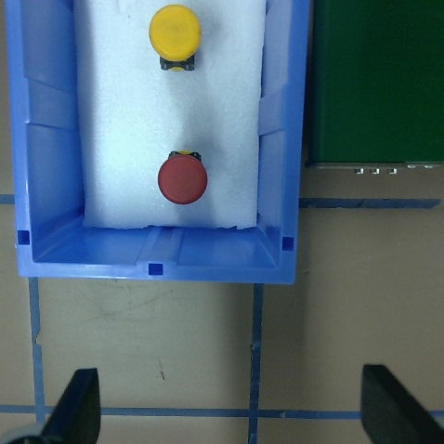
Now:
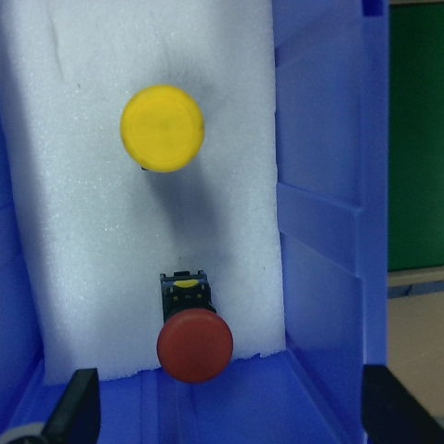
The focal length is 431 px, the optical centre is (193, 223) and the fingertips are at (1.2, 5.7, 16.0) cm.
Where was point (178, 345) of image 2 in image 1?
[170, 175]
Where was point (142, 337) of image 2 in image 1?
[153, 201]
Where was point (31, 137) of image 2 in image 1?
[93, 49]
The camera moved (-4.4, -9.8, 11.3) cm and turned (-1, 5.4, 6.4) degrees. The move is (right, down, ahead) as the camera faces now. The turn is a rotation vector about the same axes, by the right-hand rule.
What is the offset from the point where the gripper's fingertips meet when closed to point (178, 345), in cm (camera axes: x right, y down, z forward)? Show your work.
Same point in image 1: (170, 175)
Lens distortion: small
With the camera's turn undone = (170, 175) rotated by (1, -5.4, -6.4) degrees = (123, 172)
Shift in y = 172 − 345 = -173 px
Pixels from centre = 172 − 223 = -51 px
Depth = (focal length × move down − pixels from centre × move ahead) ÷ shift = (431 × (-9.8) − (-51) × 11.3) ÷ (-173) = (-4223.8 − (-576.3)) ÷ (-173) = -3647.5 ÷ (-173) = 21.1 cm
Right of the camera = (x − centre x) × depth ÷ focal length = (178 − 193) × 21.1 ÷ 431 = -0.7 cm
Down from the camera = (y − centre y) × depth ÷ focal length = (345 − 223) × 21.1 ÷ 431 = 6.0 cm
From the fingertips = (right, down, depth) − fingertips = (-0.7, 6.0, 21.1) − (1.2, 5.7, 16.0) = (-1.9, 0.3, 5.1) cm
Is that point where the fingertips would close? no
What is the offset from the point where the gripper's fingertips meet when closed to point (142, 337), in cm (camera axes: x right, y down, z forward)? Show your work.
Same point in image 1: (153, 201)
Lens distortion: small
With the camera's turn undone = (153, 201) rotated by (1, -5.4, -6.4) degrees = (109, 200)
Shift in y = 200 − 337 = -137 px
Pixels from centre = 200 − 223 = -23 px
Depth = (focal length × move down − pixels from centre × move ahead) ÷ shift = (431 × (-9.8) − (-23) × 11.3) ÷ (-137) = (-4223.8 − (-259.9)) ÷ (-137) = -3963.9 ÷ (-137) = 28.9 cm
Right of the camera = (x − centre x) × depth ÷ focal length = (142 − 193) × 28.9 ÷ 431 = -3.4 cm
Down from the camera = (y − centre y) × depth ÷ focal length = (337 − 223) × 28.9 ÷ 431 = 7.6 cm
From the fingertips = (right, down, depth) − fingertips = (-3.4, 7.6, 28.9) − (1.2, 5.7, 16.0) = (-4.6, 1.9, 12.9) cm
Is that point where the fingertips would close? no
